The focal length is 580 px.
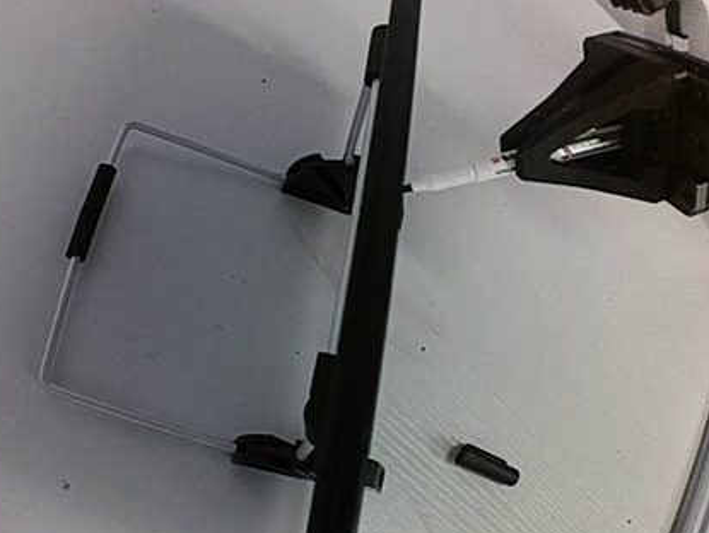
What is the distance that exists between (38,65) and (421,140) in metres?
0.260

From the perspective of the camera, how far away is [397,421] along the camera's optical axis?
30.8cm

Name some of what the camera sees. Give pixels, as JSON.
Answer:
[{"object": "bent wire stand", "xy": [91, 214]}]

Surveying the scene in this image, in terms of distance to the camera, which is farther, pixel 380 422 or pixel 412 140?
pixel 412 140

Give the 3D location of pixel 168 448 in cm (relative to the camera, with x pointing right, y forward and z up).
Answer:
(-8.7, 25.3, -8.5)

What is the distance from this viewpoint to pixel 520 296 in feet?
1.258

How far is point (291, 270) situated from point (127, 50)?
0.178 m

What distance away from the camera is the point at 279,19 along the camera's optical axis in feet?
1.311

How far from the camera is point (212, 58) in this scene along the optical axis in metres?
0.358

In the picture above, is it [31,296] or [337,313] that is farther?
[337,313]

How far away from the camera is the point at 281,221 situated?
1.081 ft

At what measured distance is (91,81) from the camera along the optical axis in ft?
1.032

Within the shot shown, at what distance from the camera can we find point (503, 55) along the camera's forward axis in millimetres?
499

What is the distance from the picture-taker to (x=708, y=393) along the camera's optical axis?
442 millimetres

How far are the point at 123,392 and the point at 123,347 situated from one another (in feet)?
0.072

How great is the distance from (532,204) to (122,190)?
29.1 centimetres

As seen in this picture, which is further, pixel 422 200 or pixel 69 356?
pixel 422 200

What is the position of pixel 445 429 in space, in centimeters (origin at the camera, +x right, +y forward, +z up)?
(5.2, 31.9, -9.2)
